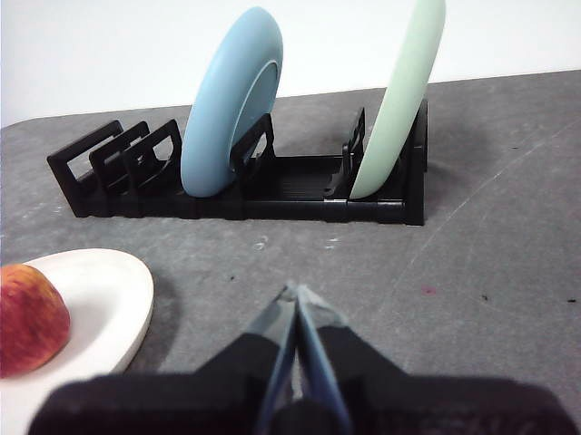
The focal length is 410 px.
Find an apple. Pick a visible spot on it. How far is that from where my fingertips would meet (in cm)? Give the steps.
Where the fingertips would meet: at (297, 295), depth ≈ 13.4 cm
Apple: at (27, 319), depth ≈ 26.8 cm
Ahead = object depth − fingertip depth = 26.8 − 13.4 = 13.4 cm
Right of the fingertips ≈ -17.6 cm
Down from the fingertips ≈ 4.2 cm
Distance = √(ahead² + right² + down²) = √(13.4² + (-17.6)² + 4.2²) = 22.5 cm
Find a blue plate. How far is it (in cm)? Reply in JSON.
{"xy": [228, 112], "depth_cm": 34.8}
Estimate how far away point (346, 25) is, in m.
0.682
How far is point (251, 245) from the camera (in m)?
0.384
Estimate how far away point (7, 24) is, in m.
0.820
